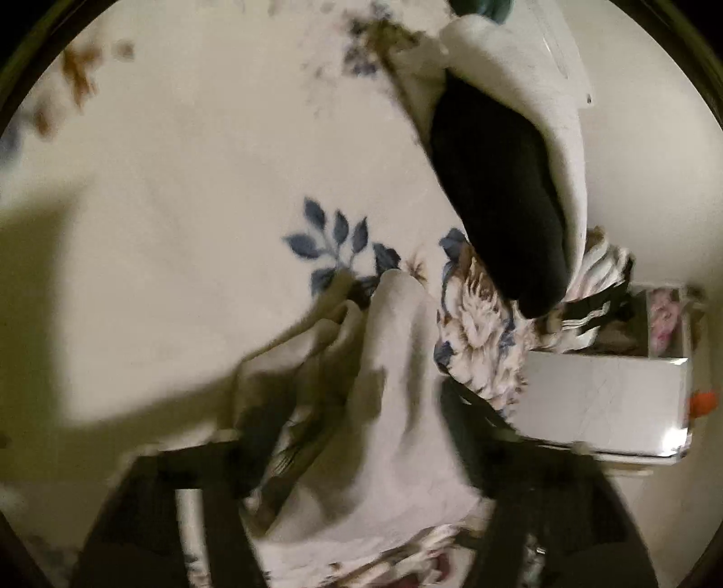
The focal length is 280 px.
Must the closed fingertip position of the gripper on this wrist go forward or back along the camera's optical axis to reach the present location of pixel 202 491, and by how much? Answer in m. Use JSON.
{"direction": "back", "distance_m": 0.078}

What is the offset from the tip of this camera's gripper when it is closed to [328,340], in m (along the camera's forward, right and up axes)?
(0.015, -0.018, 0.018)

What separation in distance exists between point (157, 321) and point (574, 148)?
1.117ft

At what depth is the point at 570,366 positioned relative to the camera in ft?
6.256

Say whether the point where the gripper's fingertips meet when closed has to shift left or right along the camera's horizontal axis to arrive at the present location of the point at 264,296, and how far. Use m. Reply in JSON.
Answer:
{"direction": "left", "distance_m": 0.047}

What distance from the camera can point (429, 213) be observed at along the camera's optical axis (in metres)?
0.228

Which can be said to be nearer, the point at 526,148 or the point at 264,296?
the point at 264,296

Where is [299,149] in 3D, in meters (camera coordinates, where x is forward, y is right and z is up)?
(0.132, -0.035, 0.088)

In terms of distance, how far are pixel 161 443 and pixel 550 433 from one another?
8.509ft

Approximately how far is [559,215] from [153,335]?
342mm

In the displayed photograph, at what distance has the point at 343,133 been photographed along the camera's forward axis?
15.3cm

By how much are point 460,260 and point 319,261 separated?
0.568 ft

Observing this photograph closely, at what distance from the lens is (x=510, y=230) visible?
0.255 metres

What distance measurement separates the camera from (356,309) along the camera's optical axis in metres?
0.159

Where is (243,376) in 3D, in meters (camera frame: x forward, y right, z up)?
(0.117, -0.055, -0.032)

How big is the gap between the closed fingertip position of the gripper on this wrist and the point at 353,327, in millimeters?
31

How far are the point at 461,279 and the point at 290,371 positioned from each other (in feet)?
0.678

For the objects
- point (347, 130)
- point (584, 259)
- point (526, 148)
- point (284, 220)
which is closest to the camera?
point (284, 220)

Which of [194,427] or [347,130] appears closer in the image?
[194,427]

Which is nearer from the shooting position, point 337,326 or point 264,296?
point 264,296

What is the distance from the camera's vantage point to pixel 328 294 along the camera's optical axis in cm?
15.6

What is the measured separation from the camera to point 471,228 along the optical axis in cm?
27.7

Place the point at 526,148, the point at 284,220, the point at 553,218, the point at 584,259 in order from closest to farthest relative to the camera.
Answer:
the point at 284,220 → the point at 526,148 → the point at 553,218 → the point at 584,259

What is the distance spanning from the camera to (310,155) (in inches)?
5.42

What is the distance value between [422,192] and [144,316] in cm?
21.7

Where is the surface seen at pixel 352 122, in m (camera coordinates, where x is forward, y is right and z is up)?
(0.157, -0.007, 0.125)

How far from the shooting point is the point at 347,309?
158 mm
